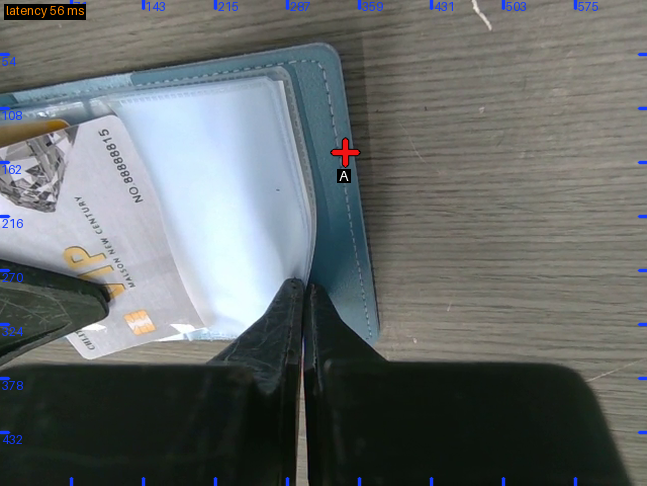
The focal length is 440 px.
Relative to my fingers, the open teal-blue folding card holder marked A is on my right.
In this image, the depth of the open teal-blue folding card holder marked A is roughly twelve centimetres.
